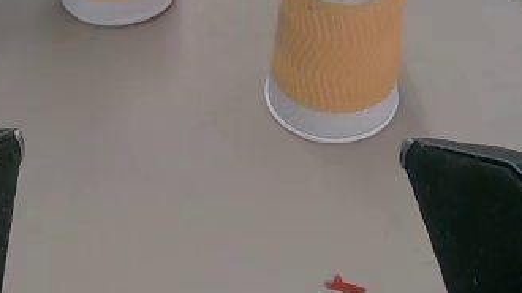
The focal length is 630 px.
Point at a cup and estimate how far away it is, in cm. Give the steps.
Location: (334, 70)
Edges: (277, 31), (401, 41)
Span in the image = √((401 − 277)² + (41 − 31)²) = 124 px
Real span ≈ 5.9 cm
Distance from the camera = focal length × real span / span in the image = 630 × 5.9 / 124 = 30.0 cm
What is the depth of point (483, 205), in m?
0.080
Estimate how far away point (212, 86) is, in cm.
34.3
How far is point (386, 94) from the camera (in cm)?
31.1
